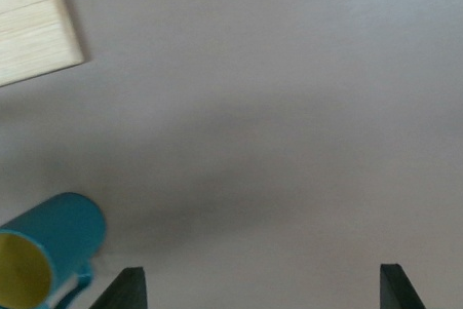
In the eye-in-hand camera, how far vertically is the board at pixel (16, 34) from the gripper's approach line? Use a full sentence.
According to the wrist camera, the board sits relative to the claw's center line at 12.5 centimeters up.

You're trying to reach the cup. Move left or right? Use a full sentence.
For alignment with the cup, the direction of travel is left.

Would you need to slide right to line up with the board?
No

Quick check: fingertips to the cup, along the approach axis, how far? Use a full sentence.
Moving straight along its axis, the tool tip reaches the level of the cup after 22.0 centimeters.

